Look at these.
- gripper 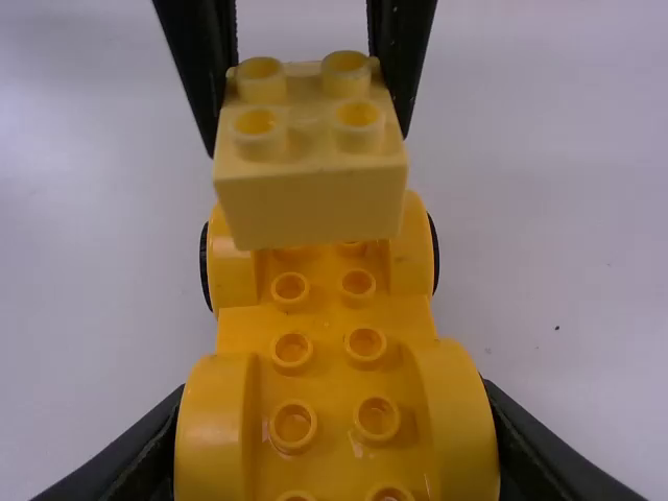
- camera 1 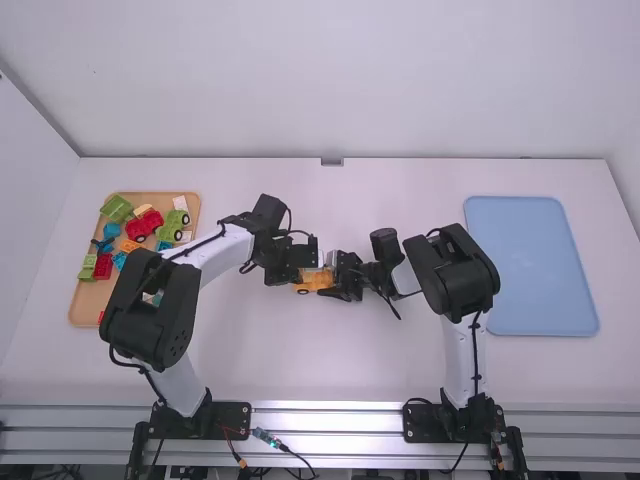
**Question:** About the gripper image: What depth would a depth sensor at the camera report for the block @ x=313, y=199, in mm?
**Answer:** approx. 72 millimeters

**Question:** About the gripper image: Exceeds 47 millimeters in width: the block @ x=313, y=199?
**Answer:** no

